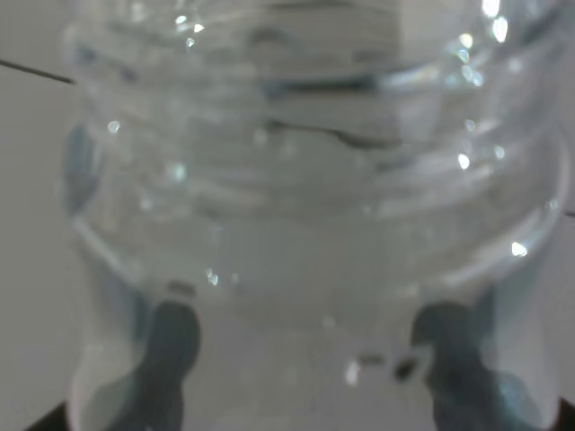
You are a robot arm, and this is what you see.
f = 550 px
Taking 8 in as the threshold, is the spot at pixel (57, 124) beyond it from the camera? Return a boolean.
True
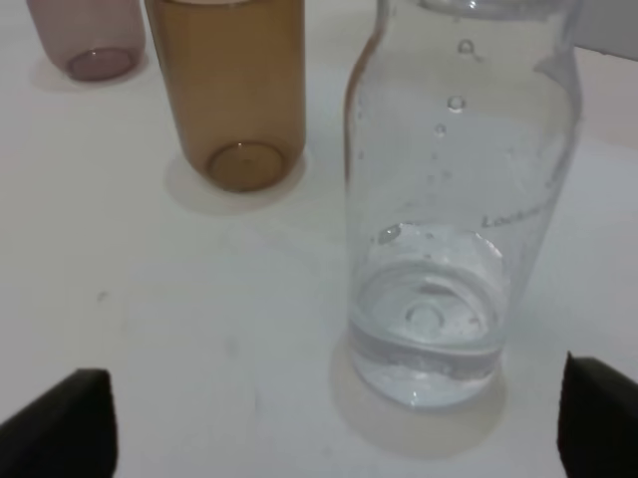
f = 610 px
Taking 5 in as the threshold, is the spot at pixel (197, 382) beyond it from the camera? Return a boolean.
True
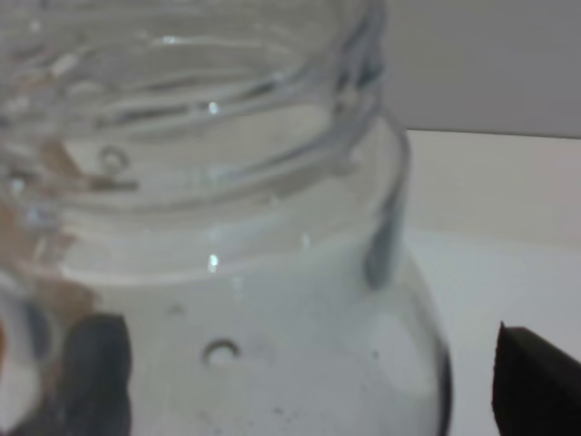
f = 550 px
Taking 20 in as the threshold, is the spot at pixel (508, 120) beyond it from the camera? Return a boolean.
False
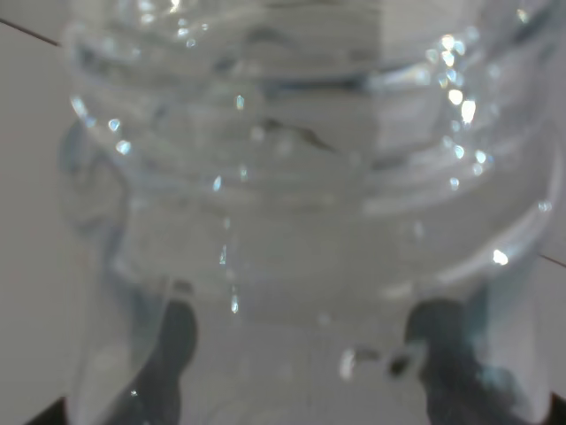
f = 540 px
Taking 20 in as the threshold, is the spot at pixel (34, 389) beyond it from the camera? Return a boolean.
False
